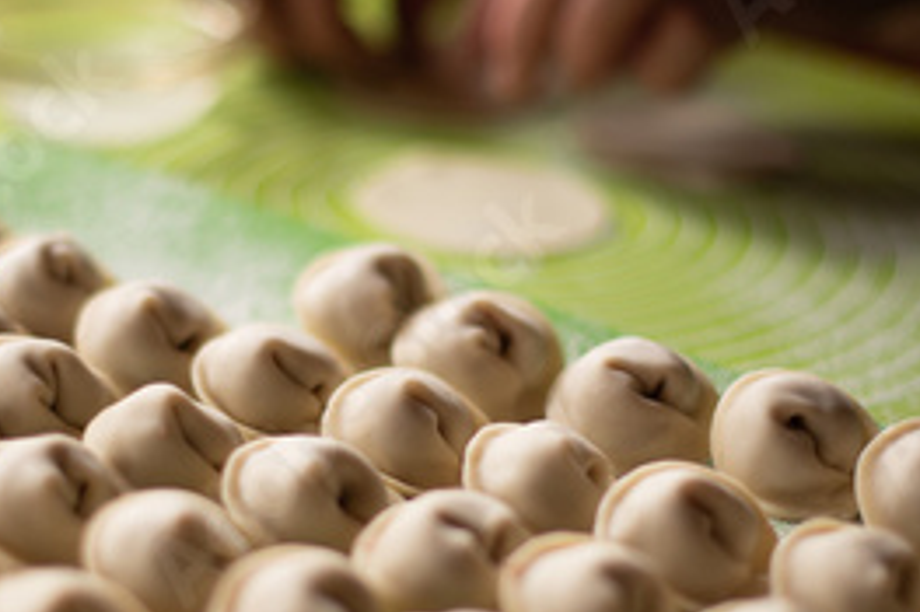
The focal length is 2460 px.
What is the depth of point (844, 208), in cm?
74.0
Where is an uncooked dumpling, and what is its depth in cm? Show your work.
Location: (638, 403)
Endpoints: (557, 382), (708, 421)
Apparent size = √((708 - 557)² + (421 - 382)²) = 156 px
Actual size ≈ 3.5 cm
Depth = focal length × actual size / apparent size = 2460 × 3.5 / 156 = 55.2 cm
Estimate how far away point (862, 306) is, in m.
0.677
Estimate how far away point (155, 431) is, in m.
0.537
